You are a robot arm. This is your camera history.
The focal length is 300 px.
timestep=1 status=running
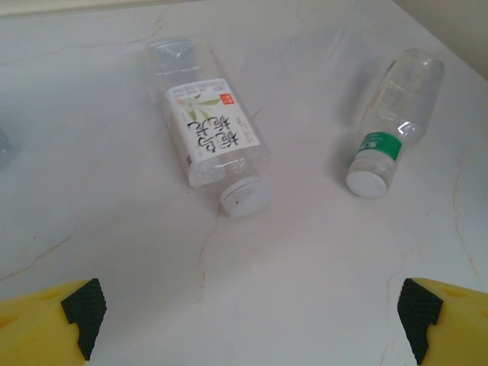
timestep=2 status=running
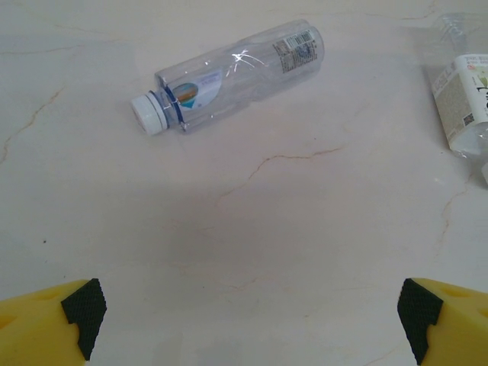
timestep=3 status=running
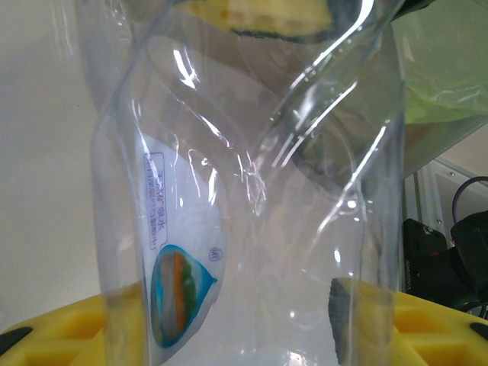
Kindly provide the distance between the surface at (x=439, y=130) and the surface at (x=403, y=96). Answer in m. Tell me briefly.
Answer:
Best guess: 0.083 meters.
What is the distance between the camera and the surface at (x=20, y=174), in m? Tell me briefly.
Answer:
About 0.314 meters from the camera.
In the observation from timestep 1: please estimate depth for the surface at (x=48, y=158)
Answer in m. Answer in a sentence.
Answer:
It's 0.259 meters away.
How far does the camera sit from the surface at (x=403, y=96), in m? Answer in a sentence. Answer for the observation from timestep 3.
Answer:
I'd estimate 0.297 meters.
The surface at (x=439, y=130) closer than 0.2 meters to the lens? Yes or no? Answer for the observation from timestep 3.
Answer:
no
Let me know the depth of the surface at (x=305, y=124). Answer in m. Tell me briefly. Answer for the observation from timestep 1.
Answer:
0.347 meters or so.
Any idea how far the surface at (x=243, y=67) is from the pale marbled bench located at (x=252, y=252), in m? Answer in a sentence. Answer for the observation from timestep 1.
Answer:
It comes to 0.237 meters.
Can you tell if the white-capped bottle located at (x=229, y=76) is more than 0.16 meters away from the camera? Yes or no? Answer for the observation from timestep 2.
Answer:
yes
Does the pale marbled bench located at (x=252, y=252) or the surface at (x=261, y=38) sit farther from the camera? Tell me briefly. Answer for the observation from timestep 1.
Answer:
Looks like the surface at (x=261, y=38).
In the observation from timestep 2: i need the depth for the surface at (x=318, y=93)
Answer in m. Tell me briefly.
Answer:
Estimated at 0.308 meters.
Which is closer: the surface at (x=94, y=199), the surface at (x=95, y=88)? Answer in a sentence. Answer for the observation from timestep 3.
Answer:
It looks like the surface at (x=94, y=199) is nearer.
